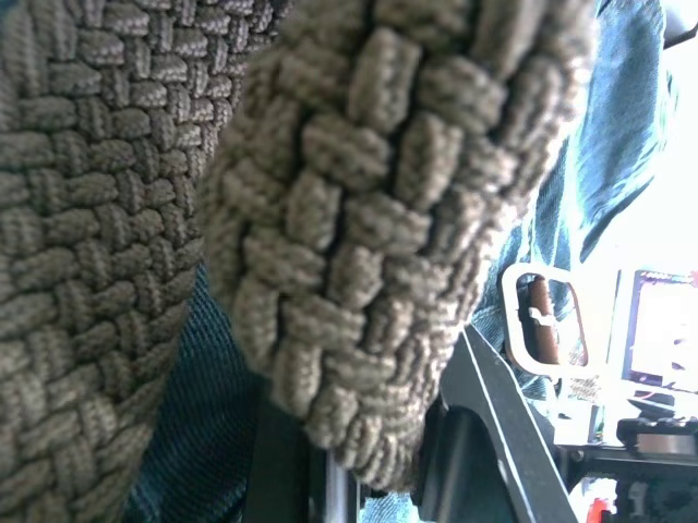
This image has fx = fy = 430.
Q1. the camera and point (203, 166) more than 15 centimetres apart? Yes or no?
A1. no

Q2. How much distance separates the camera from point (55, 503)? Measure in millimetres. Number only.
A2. 61

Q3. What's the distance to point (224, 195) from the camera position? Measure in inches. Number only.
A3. 2.0

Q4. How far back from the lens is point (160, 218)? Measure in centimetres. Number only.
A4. 7.4

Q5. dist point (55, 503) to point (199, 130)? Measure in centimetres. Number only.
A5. 6.4

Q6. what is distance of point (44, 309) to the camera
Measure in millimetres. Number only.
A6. 60

